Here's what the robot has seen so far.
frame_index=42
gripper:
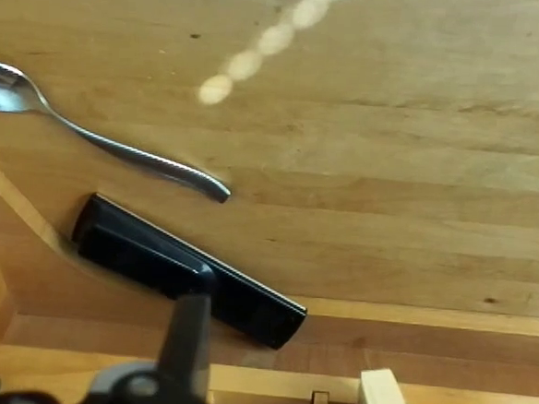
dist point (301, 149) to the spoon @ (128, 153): 12 centimetres
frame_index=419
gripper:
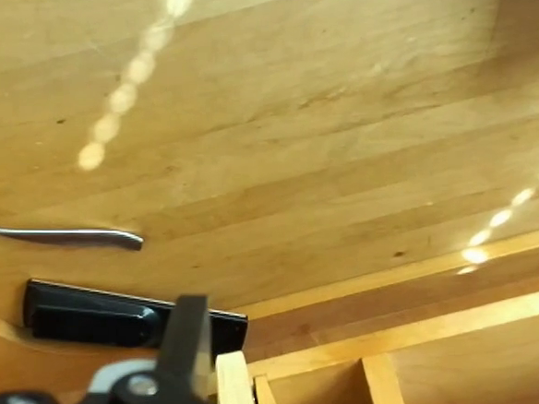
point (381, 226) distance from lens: 58 centimetres
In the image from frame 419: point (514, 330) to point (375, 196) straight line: 17 centimetres
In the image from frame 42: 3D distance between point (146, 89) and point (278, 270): 18 centimetres
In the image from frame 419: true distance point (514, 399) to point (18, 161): 40 centimetres
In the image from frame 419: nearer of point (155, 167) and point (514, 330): Point (514, 330)
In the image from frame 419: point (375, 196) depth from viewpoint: 56 centimetres
